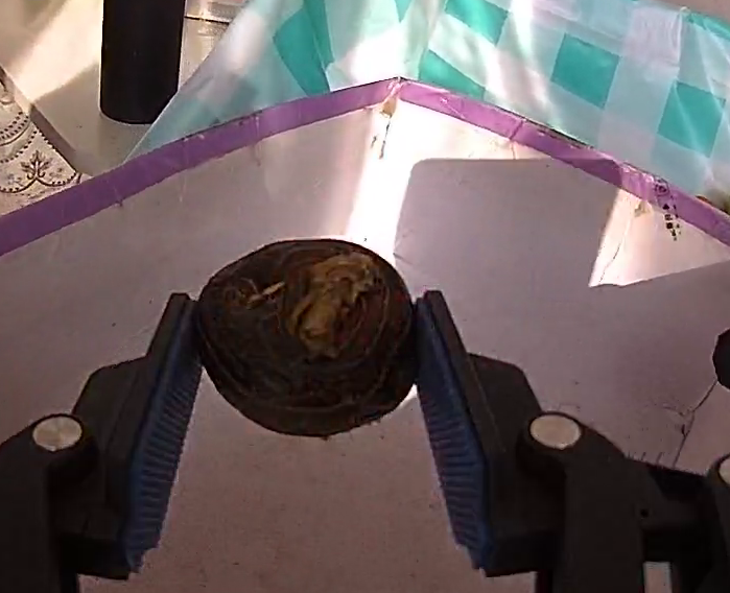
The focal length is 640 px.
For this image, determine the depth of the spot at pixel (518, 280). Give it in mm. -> 370
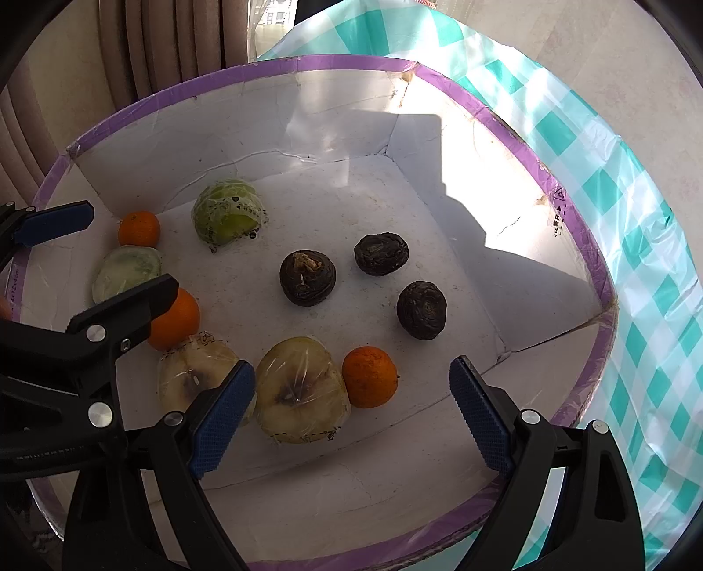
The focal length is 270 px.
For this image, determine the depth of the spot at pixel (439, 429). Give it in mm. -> 132
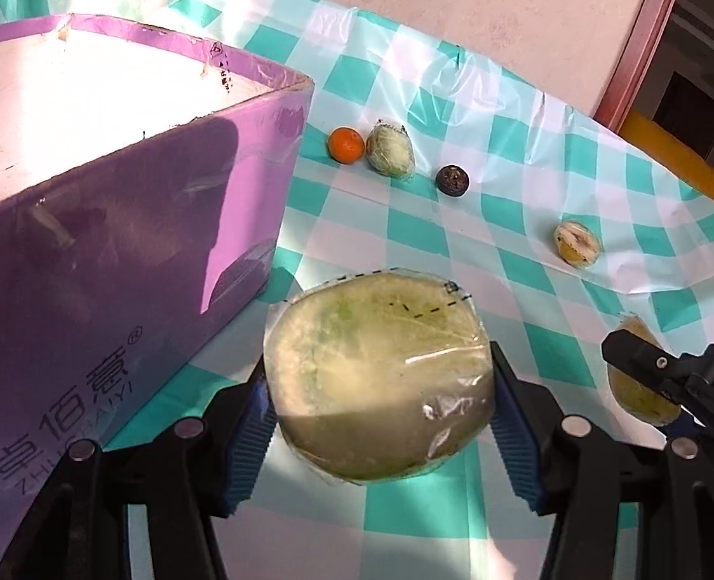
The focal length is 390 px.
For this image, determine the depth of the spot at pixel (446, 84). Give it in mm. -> 433
